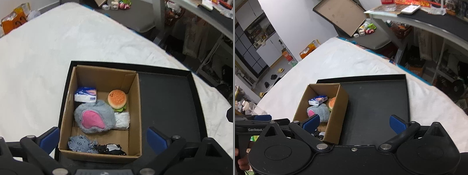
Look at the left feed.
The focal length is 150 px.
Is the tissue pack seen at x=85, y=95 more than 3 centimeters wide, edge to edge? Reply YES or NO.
YES
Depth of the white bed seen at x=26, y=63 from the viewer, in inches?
I'd estimate 19.2 inches.
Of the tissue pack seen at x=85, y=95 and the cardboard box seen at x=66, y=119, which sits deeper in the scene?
The tissue pack is the more distant one.
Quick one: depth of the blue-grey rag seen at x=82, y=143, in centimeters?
30.9 centimeters or so.
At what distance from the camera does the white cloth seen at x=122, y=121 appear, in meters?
About 0.352 meters from the camera.
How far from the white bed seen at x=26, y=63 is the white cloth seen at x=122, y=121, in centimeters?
Roughly 39.7 centimeters in a straight line.
